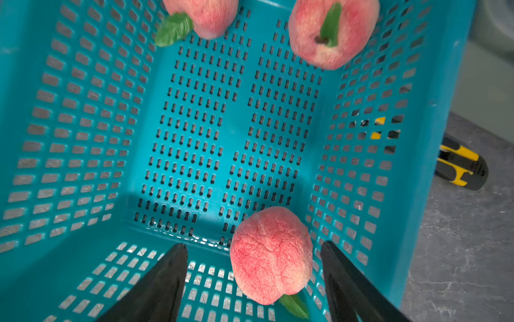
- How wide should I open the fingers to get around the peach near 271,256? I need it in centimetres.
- around 7.2cm
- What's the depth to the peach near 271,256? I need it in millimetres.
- around 143mm
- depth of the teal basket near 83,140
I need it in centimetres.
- around 14.8cm
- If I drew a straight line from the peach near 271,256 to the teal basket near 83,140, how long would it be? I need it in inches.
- around 7.0in
